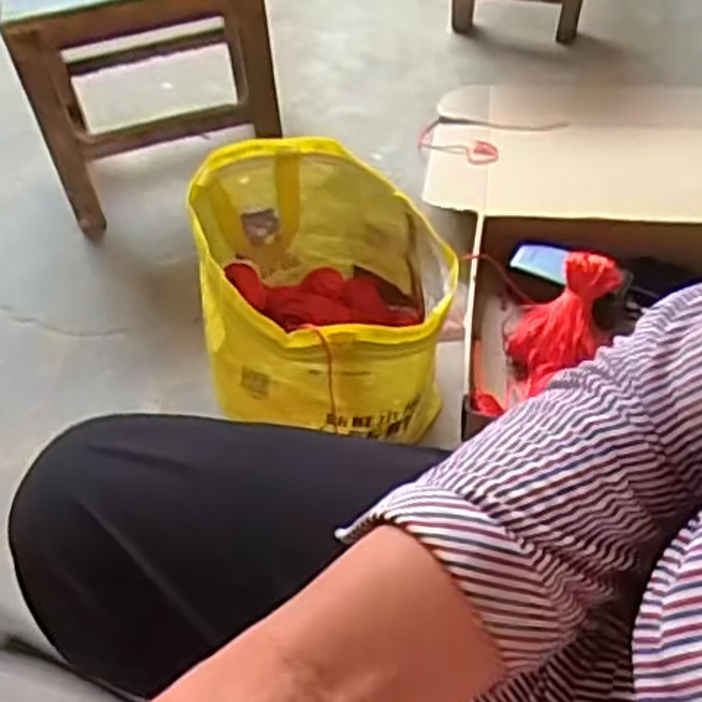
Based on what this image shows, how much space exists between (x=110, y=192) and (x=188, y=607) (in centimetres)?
77.5

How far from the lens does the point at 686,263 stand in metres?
1.019

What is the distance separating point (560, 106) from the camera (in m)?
1.125

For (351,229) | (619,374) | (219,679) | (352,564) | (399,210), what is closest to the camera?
(219,679)

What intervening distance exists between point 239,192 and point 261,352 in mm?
211

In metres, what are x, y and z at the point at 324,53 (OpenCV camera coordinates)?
(-0.038, -0.418, 1.267)

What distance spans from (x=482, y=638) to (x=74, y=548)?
261 mm

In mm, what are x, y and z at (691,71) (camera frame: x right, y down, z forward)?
(417, -341, 1110)

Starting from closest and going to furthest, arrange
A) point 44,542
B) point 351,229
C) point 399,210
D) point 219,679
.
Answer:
point 219,679, point 44,542, point 399,210, point 351,229

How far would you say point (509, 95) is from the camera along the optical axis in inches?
44.97

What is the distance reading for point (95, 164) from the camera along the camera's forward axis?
1065 mm

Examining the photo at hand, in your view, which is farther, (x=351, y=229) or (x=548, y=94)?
(x=548, y=94)

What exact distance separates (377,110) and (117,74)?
1.130 ft

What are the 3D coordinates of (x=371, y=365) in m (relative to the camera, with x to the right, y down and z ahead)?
(0.017, 0.013, 0.726)

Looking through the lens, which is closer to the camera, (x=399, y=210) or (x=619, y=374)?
(x=619, y=374)

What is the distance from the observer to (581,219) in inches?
38.04

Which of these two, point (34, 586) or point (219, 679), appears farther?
point (34, 586)

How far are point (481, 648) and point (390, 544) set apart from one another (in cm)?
4.8

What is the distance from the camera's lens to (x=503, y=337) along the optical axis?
970 millimetres

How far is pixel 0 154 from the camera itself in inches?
46.37

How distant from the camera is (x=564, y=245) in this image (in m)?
0.999

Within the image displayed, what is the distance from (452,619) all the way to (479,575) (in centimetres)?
1.8

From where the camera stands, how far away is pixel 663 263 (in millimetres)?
1019
